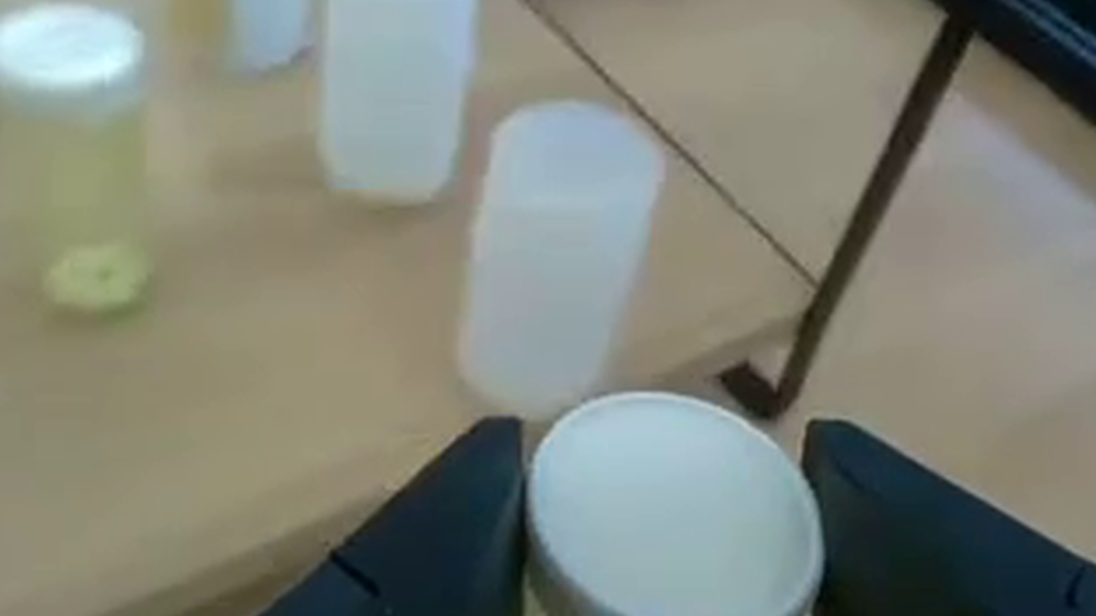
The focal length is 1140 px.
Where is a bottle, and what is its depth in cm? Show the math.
Pixel: (68, 54)
Opposite edges: (6, 162), (146, 155)
Apparent size = sqrt((146 - 6)^2 + (162 - 155)^2) = 140 px
Physical size: about 2.5 cm
Depth = focal length * physical size / apparent size = 1140 * 2.5 / 140 = 20.4 cm
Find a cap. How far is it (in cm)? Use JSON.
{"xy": [674, 509], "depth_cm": 9.8}
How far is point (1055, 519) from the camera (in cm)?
30.7
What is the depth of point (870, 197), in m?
0.252
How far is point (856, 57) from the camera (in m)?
0.453
